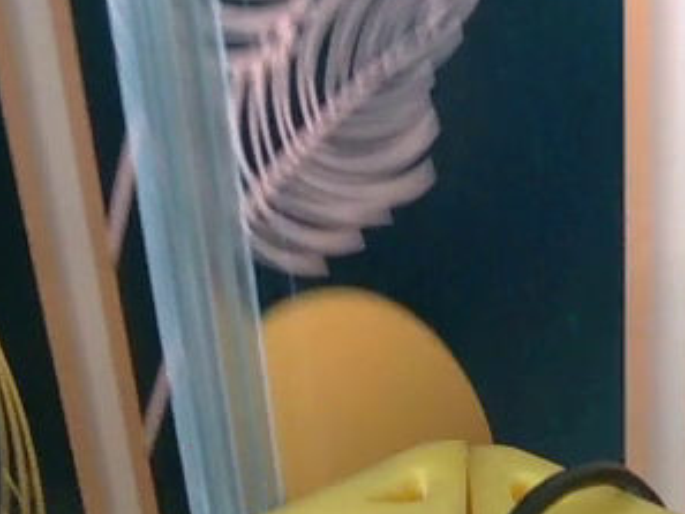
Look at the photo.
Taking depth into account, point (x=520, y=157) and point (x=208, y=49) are 177 millimetres apart.
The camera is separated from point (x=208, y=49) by 477 millimetres.
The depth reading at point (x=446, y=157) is 429 millimetres.
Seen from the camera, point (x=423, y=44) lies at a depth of 414 millimetres.
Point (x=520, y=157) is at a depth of 406 millimetres.
